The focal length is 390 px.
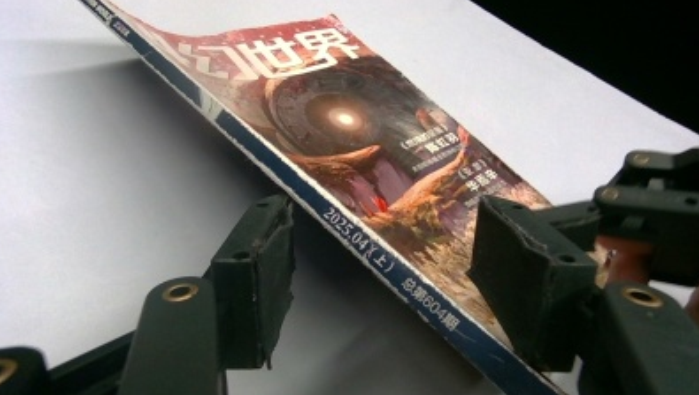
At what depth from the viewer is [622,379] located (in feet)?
0.179

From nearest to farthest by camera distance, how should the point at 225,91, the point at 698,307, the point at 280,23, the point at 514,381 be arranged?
the point at 514,381
the point at 698,307
the point at 225,91
the point at 280,23

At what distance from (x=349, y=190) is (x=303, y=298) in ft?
0.200

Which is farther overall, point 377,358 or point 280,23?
point 280,23

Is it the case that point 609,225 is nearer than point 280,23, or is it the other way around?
point 609,225

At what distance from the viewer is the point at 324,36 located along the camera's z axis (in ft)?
0.922

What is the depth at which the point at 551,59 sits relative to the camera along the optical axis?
450 mm

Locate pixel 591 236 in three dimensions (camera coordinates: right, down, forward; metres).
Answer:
(0.083, 0.013, 0.132)

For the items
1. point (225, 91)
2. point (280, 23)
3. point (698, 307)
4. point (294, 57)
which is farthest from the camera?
point (280, 23)

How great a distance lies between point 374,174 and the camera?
20.1 centimetres

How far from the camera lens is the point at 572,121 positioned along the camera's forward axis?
34.0cm

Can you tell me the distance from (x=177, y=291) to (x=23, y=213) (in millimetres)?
118

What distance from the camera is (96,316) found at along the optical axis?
0.124 m

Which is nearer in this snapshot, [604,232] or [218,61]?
[604,232]

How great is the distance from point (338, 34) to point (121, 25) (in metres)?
0.168

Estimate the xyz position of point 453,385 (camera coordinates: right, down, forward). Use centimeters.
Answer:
(3.9, 7.0, 14.2)

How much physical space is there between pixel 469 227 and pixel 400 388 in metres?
0.089

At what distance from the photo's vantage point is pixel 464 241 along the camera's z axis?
0.186 meters

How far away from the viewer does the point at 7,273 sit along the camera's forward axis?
0.410ft

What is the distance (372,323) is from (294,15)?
271 mm

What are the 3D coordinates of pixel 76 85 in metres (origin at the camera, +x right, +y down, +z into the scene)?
(-0.139, -0.057, 0.194)

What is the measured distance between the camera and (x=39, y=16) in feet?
0.736

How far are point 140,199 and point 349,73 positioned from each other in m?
0.156
